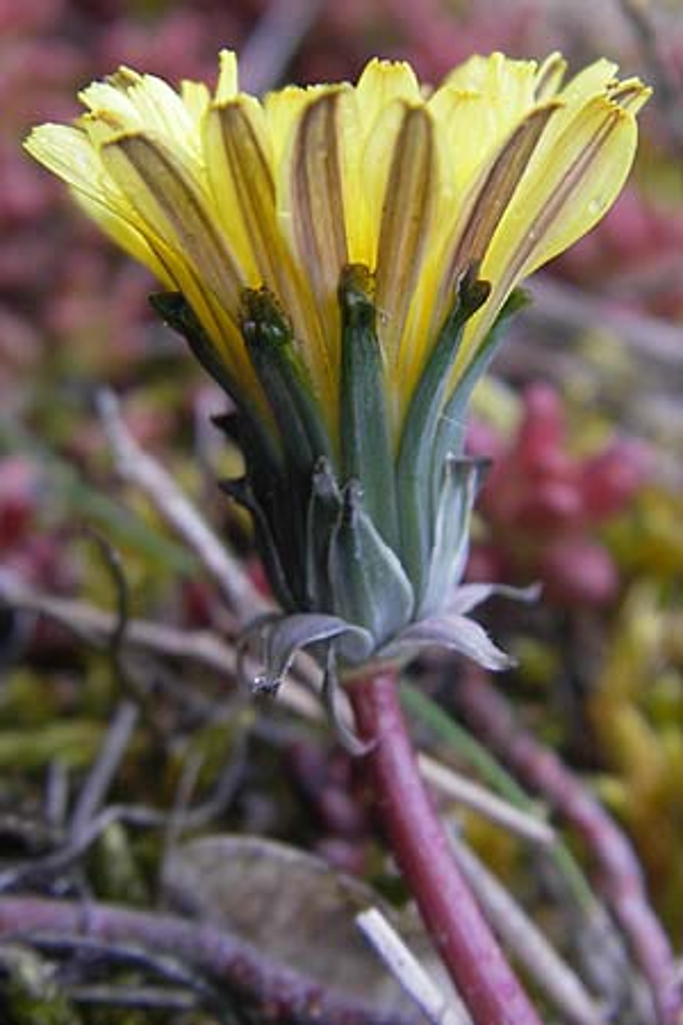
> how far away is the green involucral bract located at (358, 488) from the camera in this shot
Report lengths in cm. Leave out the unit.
7.7
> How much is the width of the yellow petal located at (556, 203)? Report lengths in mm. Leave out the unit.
3
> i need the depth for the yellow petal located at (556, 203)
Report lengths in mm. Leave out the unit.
75
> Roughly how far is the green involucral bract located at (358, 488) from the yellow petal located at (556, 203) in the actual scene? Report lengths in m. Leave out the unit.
0.013
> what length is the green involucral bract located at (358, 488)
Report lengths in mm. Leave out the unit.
14
